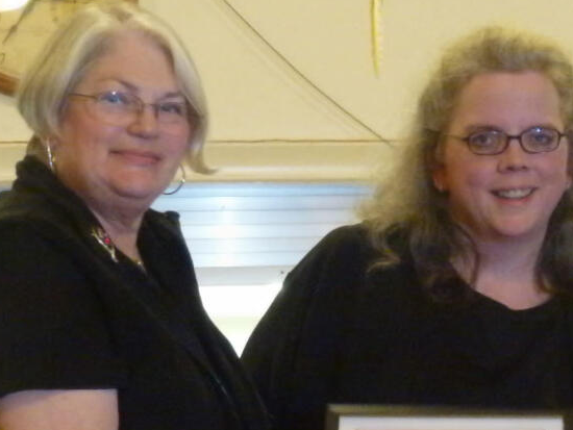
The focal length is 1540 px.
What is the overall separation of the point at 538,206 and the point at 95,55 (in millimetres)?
653

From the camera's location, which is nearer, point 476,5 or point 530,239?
point 530,239

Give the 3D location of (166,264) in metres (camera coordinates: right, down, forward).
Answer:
(-0.15, 0.06, 1.91)

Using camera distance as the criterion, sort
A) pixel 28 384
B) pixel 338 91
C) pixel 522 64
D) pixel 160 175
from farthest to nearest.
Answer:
1. pixel 338 91
2. pixel 522 64
3. pixel 160 175
4. pixel 28 384

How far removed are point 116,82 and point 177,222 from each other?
0.26 meters

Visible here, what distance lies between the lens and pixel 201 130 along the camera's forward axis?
1.95 meters

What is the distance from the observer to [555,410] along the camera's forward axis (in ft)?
6.17

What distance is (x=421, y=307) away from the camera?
2135 mm

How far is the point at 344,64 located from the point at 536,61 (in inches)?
67.0

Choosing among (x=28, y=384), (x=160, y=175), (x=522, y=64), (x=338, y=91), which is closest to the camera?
(x=28, y=384)

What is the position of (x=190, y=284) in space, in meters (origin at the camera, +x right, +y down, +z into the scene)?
(-0.12, 0.09, 1.93)

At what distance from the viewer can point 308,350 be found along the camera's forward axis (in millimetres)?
2119

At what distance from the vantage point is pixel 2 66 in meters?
3.90

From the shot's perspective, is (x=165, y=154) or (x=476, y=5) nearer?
(x=165, y=154)

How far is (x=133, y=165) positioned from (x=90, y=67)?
125 millimetres

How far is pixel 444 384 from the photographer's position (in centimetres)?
206

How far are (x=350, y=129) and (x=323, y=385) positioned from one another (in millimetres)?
1864

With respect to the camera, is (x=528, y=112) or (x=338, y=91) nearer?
(x=528, y=112)

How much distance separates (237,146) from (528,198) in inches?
72.7

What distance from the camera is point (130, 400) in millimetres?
1659

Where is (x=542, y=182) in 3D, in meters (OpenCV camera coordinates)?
(0.35, -0.05, 2.12)

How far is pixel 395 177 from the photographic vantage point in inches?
91.2

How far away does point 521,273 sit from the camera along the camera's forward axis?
2.20 metres
